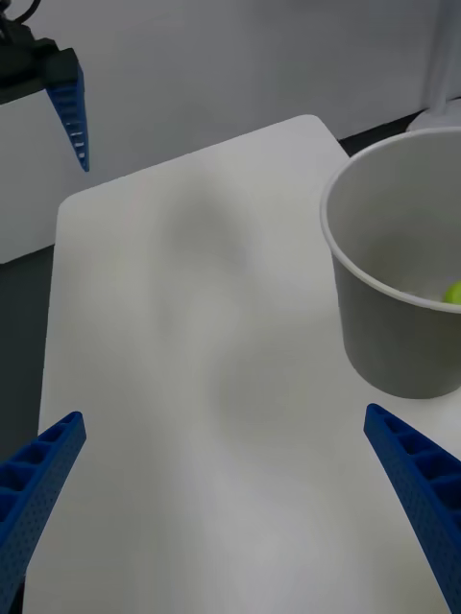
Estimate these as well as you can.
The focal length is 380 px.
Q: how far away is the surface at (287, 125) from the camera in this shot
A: 80.7 cm.
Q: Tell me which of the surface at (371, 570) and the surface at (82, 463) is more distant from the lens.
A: The surface at (82, 463).
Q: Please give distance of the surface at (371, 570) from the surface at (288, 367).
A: 23.2 cm.
